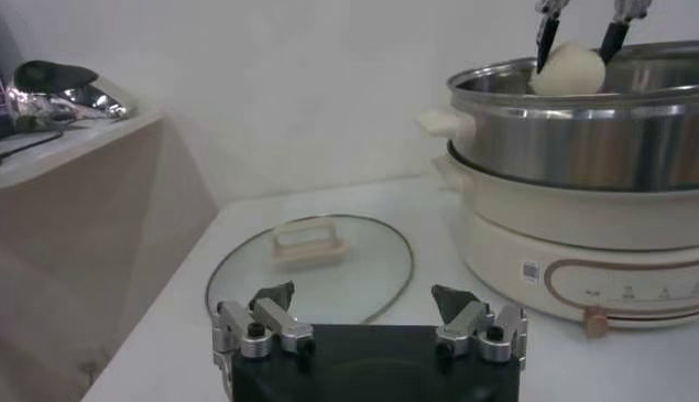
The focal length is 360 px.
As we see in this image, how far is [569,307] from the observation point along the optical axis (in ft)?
1.076

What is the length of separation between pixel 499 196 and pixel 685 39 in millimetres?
571

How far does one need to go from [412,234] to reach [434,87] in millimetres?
289

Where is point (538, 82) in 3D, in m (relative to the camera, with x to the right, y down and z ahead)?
(0.224, -0.140, 0.424)

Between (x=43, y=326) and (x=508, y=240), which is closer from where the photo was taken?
(x=508, y=240)

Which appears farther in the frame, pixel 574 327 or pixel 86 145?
pixel 86 145

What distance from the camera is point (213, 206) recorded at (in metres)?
0.775

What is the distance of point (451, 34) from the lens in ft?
2.021

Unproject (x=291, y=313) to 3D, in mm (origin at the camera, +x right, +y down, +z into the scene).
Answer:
(-68, 130, 420)

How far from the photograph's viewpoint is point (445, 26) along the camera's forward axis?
611 mm

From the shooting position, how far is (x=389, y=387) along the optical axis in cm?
12.4

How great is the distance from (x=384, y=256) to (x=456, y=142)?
19.1cm

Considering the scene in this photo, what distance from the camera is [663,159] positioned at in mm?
248

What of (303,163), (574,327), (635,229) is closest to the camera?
(635,229)

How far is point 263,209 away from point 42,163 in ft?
1.112

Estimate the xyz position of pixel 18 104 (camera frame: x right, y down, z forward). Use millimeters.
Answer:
(-542, -158, 591)

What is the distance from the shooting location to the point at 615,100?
0.798 ft

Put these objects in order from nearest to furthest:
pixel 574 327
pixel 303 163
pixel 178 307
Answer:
pixel 574 327, pixel 178 307, pixel 303 163

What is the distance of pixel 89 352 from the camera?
3.236 feet

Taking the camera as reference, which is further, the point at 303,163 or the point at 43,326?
the point at 43,326

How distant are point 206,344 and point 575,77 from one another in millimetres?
500

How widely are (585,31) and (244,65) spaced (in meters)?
0.589

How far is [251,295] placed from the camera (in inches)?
18.08
